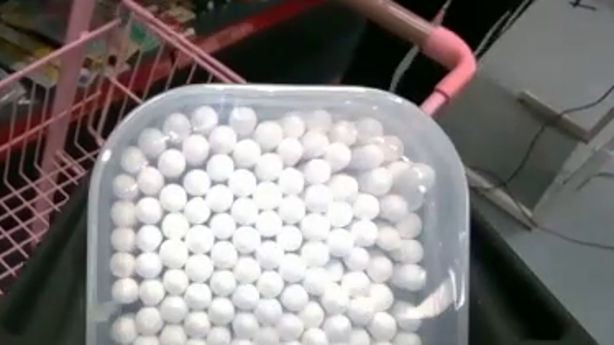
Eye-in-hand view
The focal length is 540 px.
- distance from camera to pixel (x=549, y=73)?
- 264.4 cm
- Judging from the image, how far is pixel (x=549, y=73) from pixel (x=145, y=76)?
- 213.6 cm
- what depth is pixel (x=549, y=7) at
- 302.7 cm
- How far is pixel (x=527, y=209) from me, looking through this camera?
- 192.4 cm
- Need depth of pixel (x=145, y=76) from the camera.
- 102.1 cm
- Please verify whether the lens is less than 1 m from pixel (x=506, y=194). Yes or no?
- no
